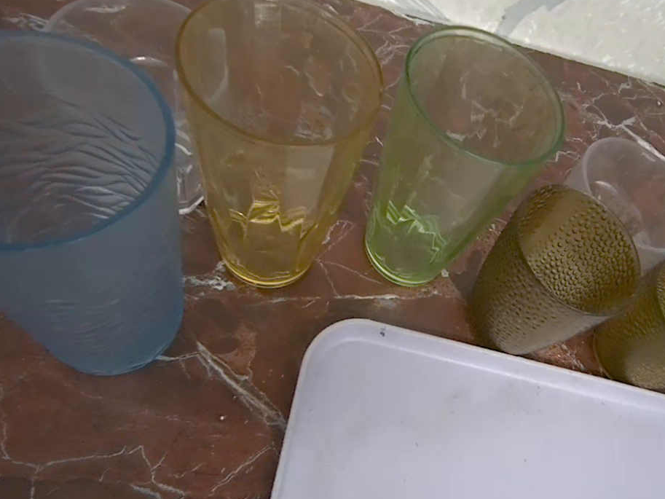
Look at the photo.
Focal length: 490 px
> I'd like the distance from the camera to point (264, 404). Measure in centimeters. Number only.
28.2
> At what distance from the camera does point (242, 341) appear? Measure in centimeters. Number only.
29.7
> Point (656, 210) vs point (337, 54), which is nearer the lens?
point (337, 54)
> depth check: point (335, 224) vs point (323, 394), which is farther
point (335, 224)
> Please report the distance between the lens and point (347, 465). Measure in centimeters. Number only.
26.9
> I want to know how far point (337, 54) is from point (323, 394). Measure in centimeters. Number only.
17.1
